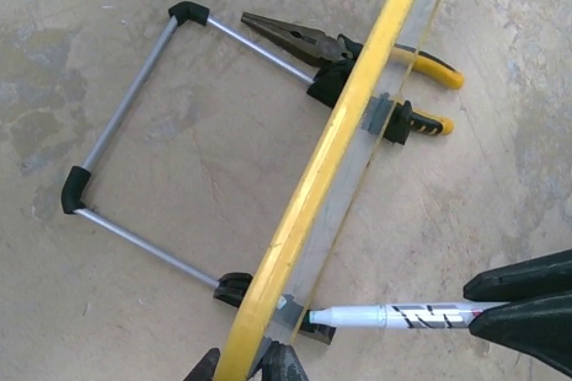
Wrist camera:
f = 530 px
Prompt: If the photo were rotated 180 degrees, which side of the grey metal rod at pixel (85, 213) would the marker at pixel (447, 315) be on, right or left?
Response: left

Prompt: Would the marker at pixel (447, 315) need a longer hook than the grey metal rod at pixel (85, 213) to pull it in to the camera?
Response: no

Prompt: If something is placed just left of the grey metal rod at pixel (85, 213) in the picture, is it on the side of the grey metal rod at pixel (85, 213) that faces the marker at pixel (447, 315)?
Response: no

Prompt: Would the grey metal rod at pixel (85, 213) need a longer hook than the marker at pixel (447, 315) to pull it in to the camera?
Response: yes

